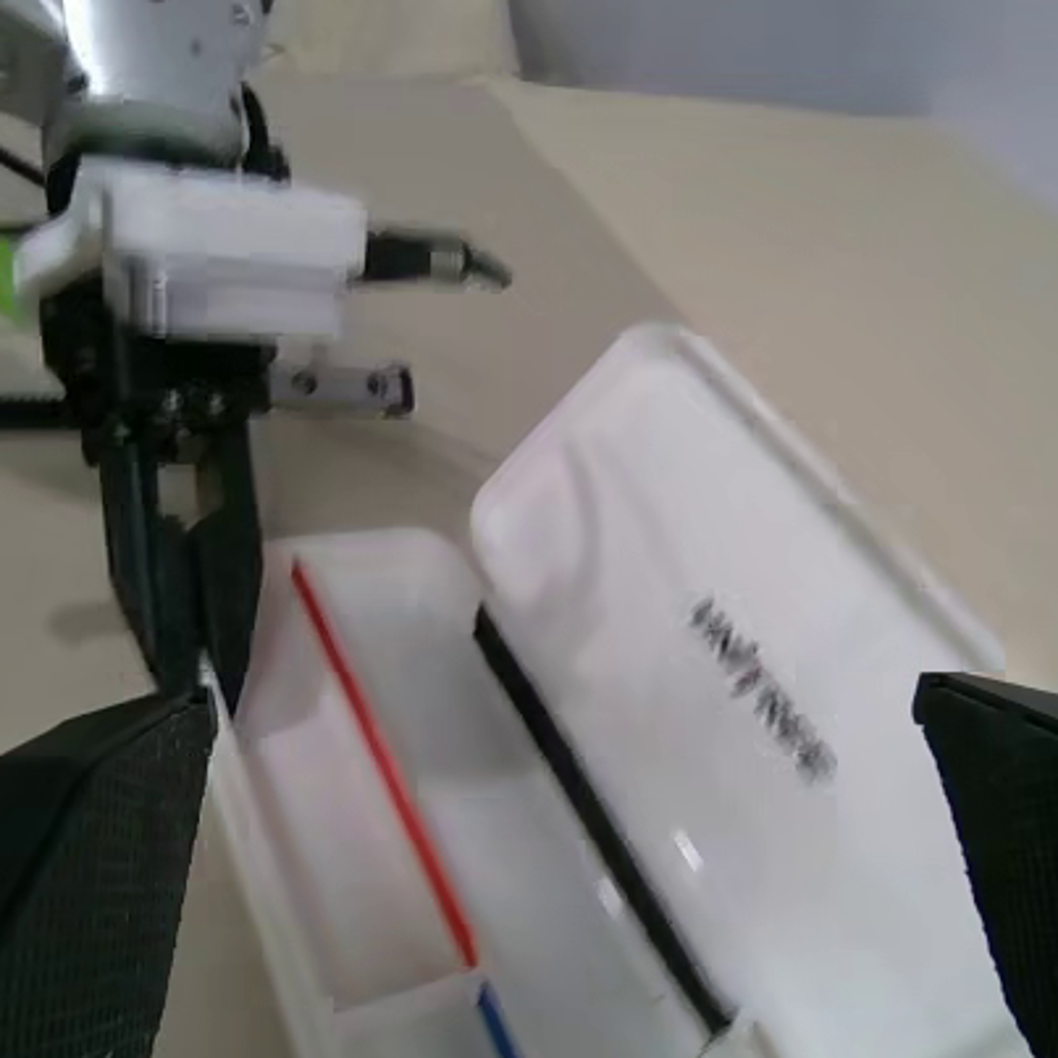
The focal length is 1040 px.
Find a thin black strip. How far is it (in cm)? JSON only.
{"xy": [602, 833], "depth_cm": 26.1}
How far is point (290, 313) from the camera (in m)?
0.22
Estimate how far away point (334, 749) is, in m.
0.27
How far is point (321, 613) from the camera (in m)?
0.30
